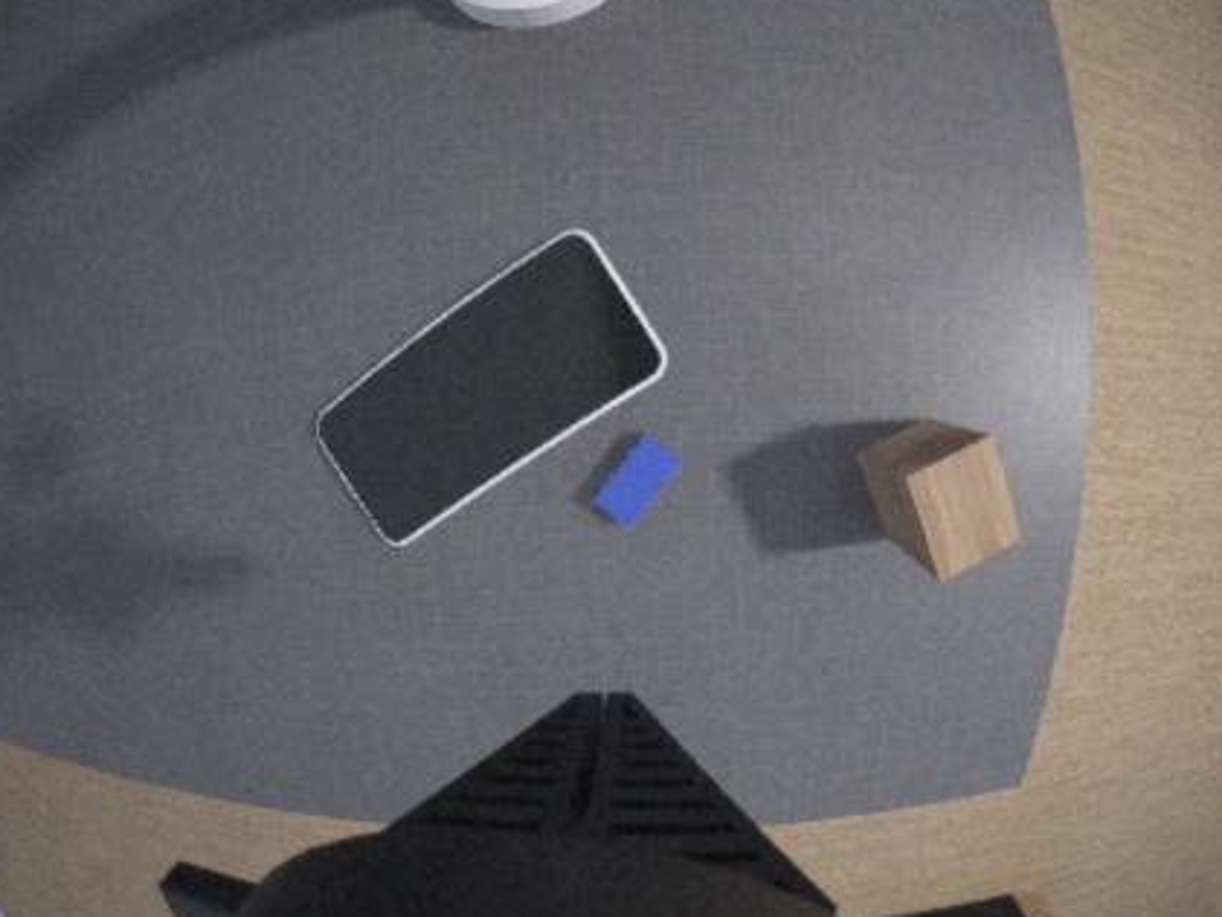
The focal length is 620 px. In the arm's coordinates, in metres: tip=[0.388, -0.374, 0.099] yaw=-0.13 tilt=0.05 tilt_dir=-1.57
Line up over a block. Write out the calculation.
Block: at (637, 480)
Spot straight below the gripper: (631, 523)
Error right in the picture ≈ 0.003 m
Error up in the picture ≈ 0.018 m
Picture right, in the arm's axes = (cos(yaw), sin(yaw)) = (cos(-0.13), sin(-0.13)) = (0.992, -0.130)
Picture up, in the arm's axes = (-sin(yaw), cos(yaw)) = (0.130, 0.992)
Move = error right × picture right + error up × picture up = 0.003 × (0.992, -0.130) + 0.018 × (0.130, 0.992) = (0.005, 0.017) m
Goal = tip + move = (0.388, -0.374) + (0.005, 0.017) = (0.393, -0.357) m
Distance to move = √(0.005² + 0.017²) = 0.018 m
Lined up before moving (within 0.02 m)? 0.018 < 0.02, so yes
